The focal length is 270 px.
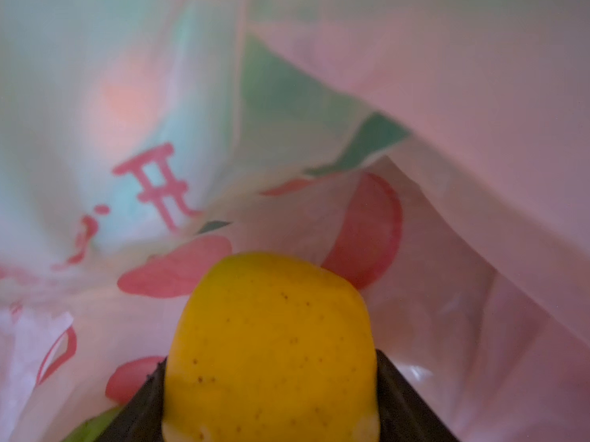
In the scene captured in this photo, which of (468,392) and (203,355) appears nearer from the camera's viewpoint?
(203,355)

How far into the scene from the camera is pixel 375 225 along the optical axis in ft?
0.430

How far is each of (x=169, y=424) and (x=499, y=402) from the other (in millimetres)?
112

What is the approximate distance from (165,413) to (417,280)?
0.104 meters

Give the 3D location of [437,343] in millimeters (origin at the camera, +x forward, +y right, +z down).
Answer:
(115, 58, 46)

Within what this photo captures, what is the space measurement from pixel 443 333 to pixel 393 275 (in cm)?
2.8

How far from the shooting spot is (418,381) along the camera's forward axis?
117mm

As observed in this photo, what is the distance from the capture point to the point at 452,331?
0.369ft

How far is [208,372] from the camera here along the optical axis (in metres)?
0.066

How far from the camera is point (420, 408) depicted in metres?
0.072

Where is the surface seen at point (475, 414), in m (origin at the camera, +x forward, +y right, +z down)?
(0.106, 0.067, 0.067)

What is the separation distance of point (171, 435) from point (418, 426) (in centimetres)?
6.0

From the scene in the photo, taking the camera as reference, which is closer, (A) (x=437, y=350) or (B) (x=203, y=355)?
(B) (x=203, y=355)

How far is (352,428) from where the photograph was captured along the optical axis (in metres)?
0.067

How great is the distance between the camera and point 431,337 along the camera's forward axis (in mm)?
116

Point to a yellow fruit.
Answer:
(265,307)

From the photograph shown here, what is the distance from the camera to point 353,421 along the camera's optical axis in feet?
0.223
